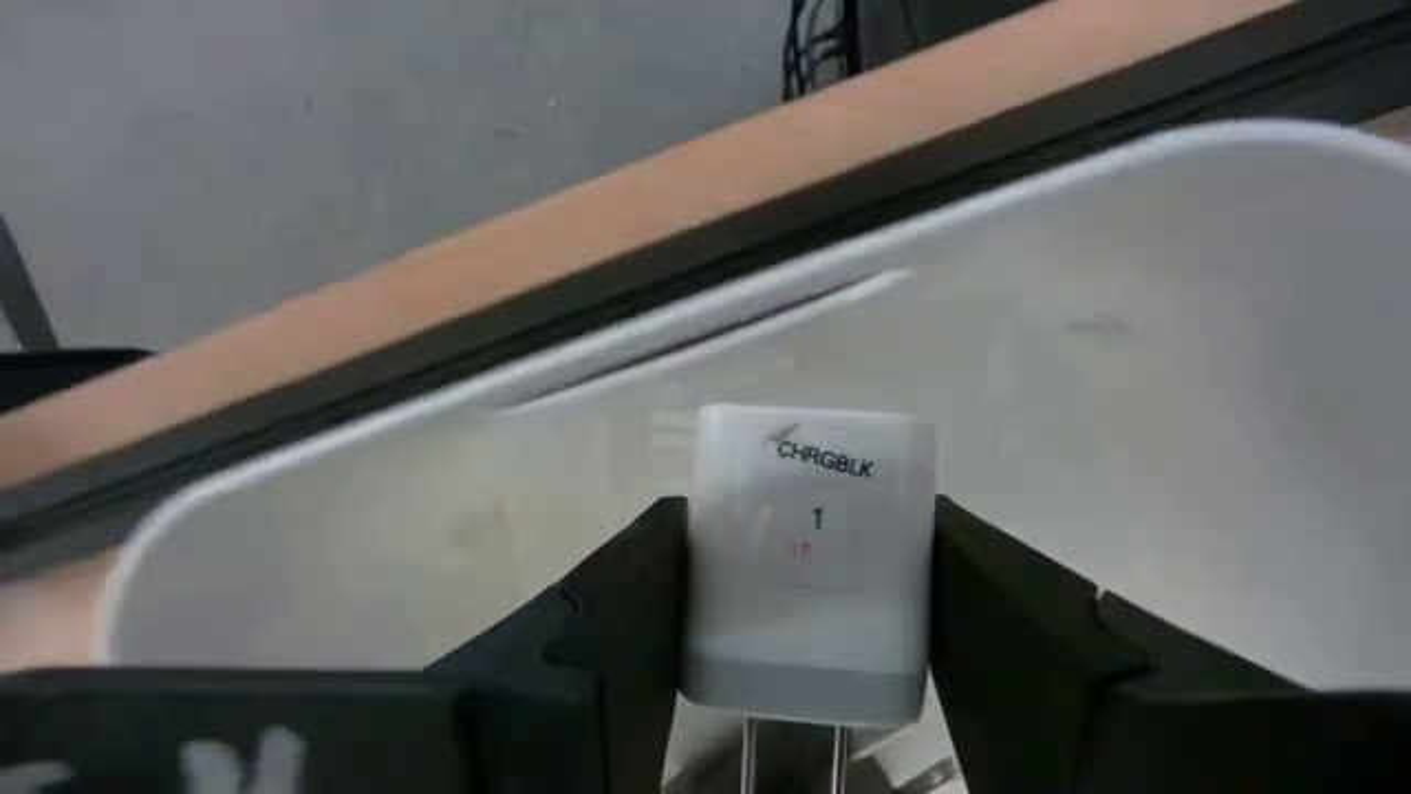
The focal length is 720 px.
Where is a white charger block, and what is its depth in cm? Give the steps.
Position in the image: (805, 561)
Endpoints: (801, 720), (816, 410)
Span in pixels = sqrt((816 - 801)**2 + (720 - 410)**2) = 310 px
Real span ~ 3.6 cm
Depth = focal length * real span / span in pixels = 720 * 3.6 / 310 = 8.4 cm
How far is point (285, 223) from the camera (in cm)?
74.5
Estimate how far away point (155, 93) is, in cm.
75.5
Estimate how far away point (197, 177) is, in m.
0.75
